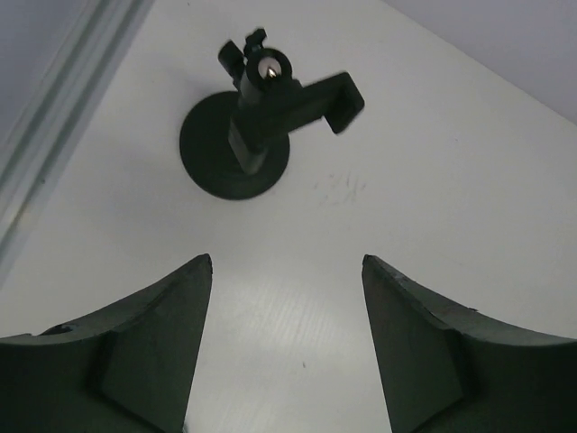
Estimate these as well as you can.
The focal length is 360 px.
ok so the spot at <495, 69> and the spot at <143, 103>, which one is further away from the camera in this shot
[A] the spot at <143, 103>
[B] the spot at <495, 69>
B
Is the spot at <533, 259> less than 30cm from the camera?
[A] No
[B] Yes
A
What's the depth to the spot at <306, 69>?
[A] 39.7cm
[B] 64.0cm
A
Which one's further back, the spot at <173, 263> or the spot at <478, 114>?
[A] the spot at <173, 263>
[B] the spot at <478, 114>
B
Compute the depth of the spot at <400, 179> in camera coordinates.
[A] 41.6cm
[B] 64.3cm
A
